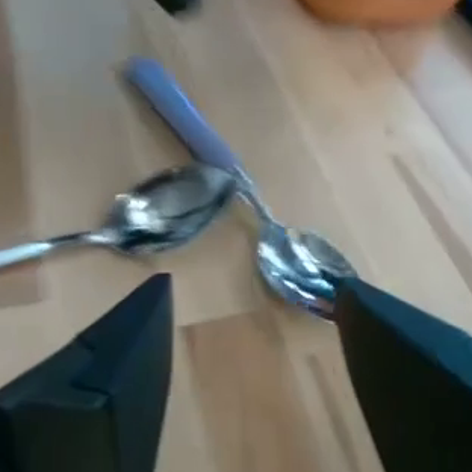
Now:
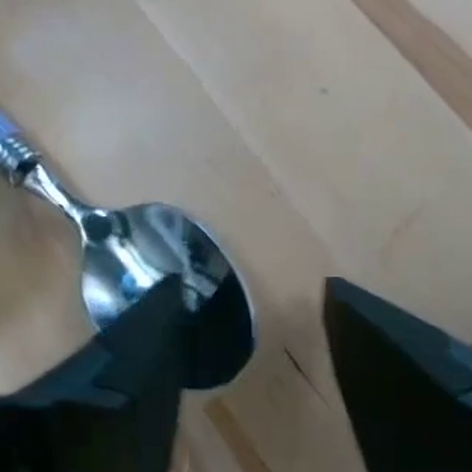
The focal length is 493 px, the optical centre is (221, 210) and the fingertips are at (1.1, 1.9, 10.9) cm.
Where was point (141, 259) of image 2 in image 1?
[311, 256]
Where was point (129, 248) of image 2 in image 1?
[303, 248]
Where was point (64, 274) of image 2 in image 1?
[240, 248]
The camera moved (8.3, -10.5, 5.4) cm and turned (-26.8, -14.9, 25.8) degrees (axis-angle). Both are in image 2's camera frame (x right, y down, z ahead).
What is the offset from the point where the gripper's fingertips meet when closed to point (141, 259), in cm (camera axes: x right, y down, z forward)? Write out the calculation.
In image 1: (311, 256)
Lens distortion: small
Corrected for the turn = (311, 256) rotated by (26.8, 14.9, -25.8) degrees = (422, -72)
Parallax in y = -72 − 259 = -331 px
Pixels from centre = -72 − 210 = -282 px
Depth = (focal length × move down − pixels from centre × move ahead) ÷ parallax = (493 × (-10.5) − (-282) × 5.4) ÷ (-331) = (-5176.5 − (-1522.8)) ÷ (-331) = -3653.7 ÷ (-331) = 11.0 cm
Right of the camera = (x − centre x) × depth ÷ focal length = (141 − 221) × 11.0 ÷ 493 = -1.8 cm
Down from the camera = (y − centre y) × depth ÷ focal length = (259 − 210) × 11.0 ÷ 493 = 1.1 cm
Offset = (right, down, depth) − fingertips = (-1.8, 1.1, 11.0) − (1.1, 1.9, 10.9) = (-2.9, -0.8, 0.1) cm
Between the fingers? maybe
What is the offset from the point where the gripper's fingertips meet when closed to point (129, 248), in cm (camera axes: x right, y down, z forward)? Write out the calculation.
In image 1: (303, 248)
Lens distortion: small
Corrected for the turn = (303, 248) rotated by (26.8, 14.9, -25.8) degrees = (410, -76)
Parallax in y = -76 − 248 = -324 px
Pixels from centre = -76 − 210 = -286 px
Depth = (focal length × move down − pixels from centre × move ahead) ÷ parallax = (493 × (-10.5) − (-286) × 5.4) ÷ (-324) = (-5176.5 − (-1544.4)) ÷ (-324) = -3632.1 ÷ (-324) = 11.2 cm
Right of the camera = (x − centre x) × depth ÷ focal length = (129 − 221) × 11.2 ÷ 493 = -2.1 cm
Down from the camera = (y − centre y) × depth ÷ focal length = (248 − 210) × 11.2 ÷ 493 = 0.9 cm
Offset = (right, down, depth) − fingertips = (-2.1, 0.9, 11.2) − (1.1, 1.9, 10.9) = (-3.2, -1.0, 0.3) cm
Between the fingers? maybe
